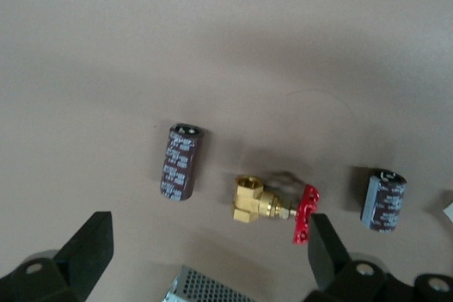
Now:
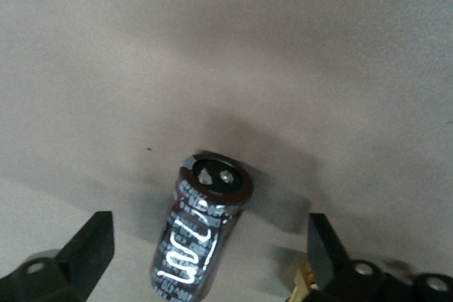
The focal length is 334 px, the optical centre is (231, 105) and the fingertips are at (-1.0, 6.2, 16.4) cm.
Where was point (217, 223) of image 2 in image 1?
[188, 148]
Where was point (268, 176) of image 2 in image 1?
[212, 132]
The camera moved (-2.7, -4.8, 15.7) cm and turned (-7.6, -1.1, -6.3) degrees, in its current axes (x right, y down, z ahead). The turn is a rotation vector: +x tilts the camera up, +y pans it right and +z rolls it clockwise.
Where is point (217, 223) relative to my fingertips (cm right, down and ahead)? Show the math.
Match in image 1: (188, 148)
Lens distortion: small
Without the rotation = (188, 148) rotated by (7.6, 1.1, 6.3) degrees = (193, 99)
Shift in y = 99 − 223 = -124 px
Pixels from centre = 99 − 105 = -6 px
Depth = (focal length × move down − pixels from centre × move ahead) / shift = (334 × (-4.8) − (-6) × 15.7) / (-124) = (-1603.2 − (-94.2)) / (-124) = -1509 / (-124) = 12.2 cm
Right of the camera = (x − centre x) × depth / focal length = (217 − 231) × 12.2 / 334 = -0.5 cm
Down from the camera = (y − centre y) × depth / focal length = (223 − 105) × 12.2 / 334 = 4.3 cm
Offset = (right, down, depth) − fingertips = (-0.5, 4.3, 12.2) − (-1.0, 6.2, 16.4) = (0.5, -1.9, -4.2) cm
Between the fingers? no
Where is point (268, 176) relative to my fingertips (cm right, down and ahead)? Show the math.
Match in image 1: (212, 132)
Lens distortion: small
Without the rotation = (212, 132) rotated by (7.6, 1.1, 6.3) degrees = (218, 86)
Shift in y = 86 − 176 = -90 px
Pixels from centre = 86 − 105 = -19 px
Depth = (focal length × move down − pixels from centre × move ahead) / shift = (334 × (-4.8) − (-19) × 15.7) / (-90) = (-1603.2 − (-298.3)) / (-90) = -1304.9 / (-90) = 14.5 cm
Right of the camera = (x − centre x) × depth / focal length = (268 − 231) × 14.5 / 334 = 1.6 cm
Down from the camera = (y − centre y) × depth / focal length = (176 − 105) × 14.5 / 334 = 3.1 cm
Offset = (right, down, depth) − fingertips = (1.6, 3.1, 14.5) − (-1.0, 6.2, 16.4) = (2.6, -3.1, -1.9) cm
Between the fingers? no
